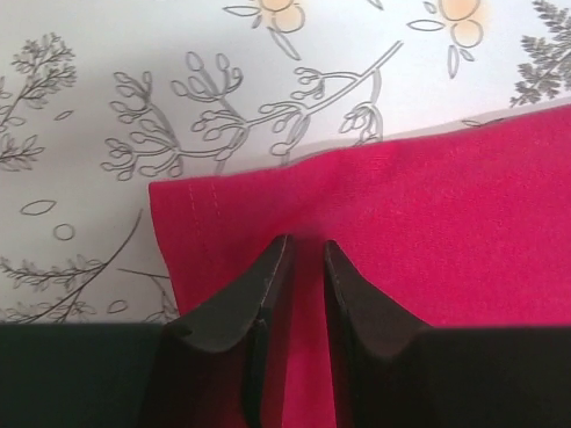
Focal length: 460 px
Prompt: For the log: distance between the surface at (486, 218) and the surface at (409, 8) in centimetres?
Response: 7.2 cm.

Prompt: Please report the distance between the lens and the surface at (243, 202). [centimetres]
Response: 14.8 cm.

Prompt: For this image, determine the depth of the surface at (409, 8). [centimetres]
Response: 13.7 cm.

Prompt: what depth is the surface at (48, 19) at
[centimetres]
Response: 13.9 cm.

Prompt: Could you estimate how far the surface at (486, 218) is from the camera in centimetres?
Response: 14.7 cm.

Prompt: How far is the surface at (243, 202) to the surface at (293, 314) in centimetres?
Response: 4.1 cm.

